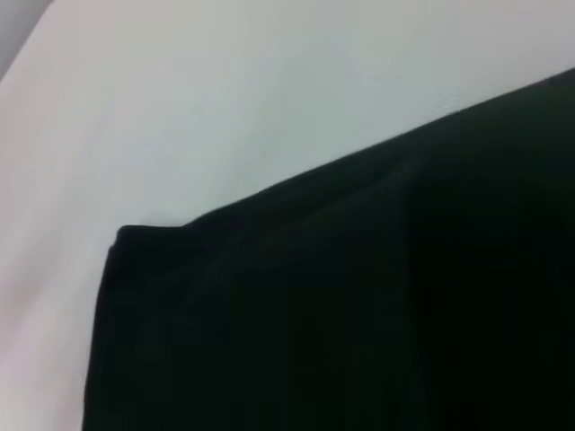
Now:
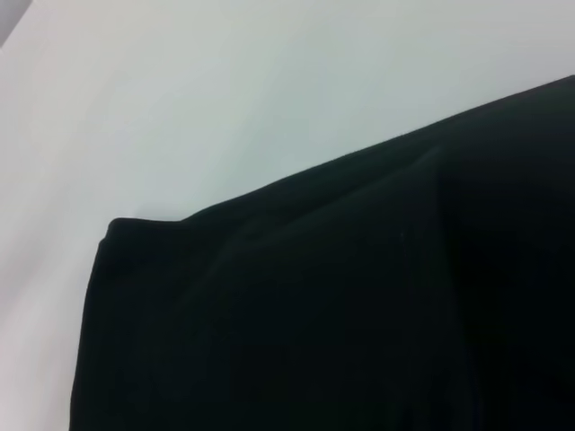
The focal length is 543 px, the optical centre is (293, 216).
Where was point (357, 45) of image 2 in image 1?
[345, 53]
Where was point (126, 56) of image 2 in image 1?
[130, 68]
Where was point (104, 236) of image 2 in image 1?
[113, 243]
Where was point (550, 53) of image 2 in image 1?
[524, 57]
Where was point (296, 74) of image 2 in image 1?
[290, 82]
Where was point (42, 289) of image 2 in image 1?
[58, 294]
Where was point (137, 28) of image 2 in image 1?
[140, 41]
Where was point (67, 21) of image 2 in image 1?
[74, 35]
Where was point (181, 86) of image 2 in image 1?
[183, 97]
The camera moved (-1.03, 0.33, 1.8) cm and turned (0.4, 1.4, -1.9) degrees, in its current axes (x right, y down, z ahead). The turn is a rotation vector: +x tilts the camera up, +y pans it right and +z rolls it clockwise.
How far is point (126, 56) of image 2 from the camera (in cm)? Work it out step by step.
Match in image 1: (130, 68)
Lens distortion: small
Without the rotation = (130, 68) rotated by (-0.4, -1.4, 1.9) degrees = (121, 65)
Parallax in y = 65 - 56 = 9 px, too small to triangulate
Estimated depth ≈ 46.5 cm
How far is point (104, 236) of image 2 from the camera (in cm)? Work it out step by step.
Match in image 1: (113, 243)
Lens distortion: small
Without the rotation = (113, 243) rotated by (-0.4, -1.4, 1.9) degrees = (97, 241)
Parallax in x = 97 - 104 = -7 px, too small to triangulate
Estimated depth ≈ 36.3 cm
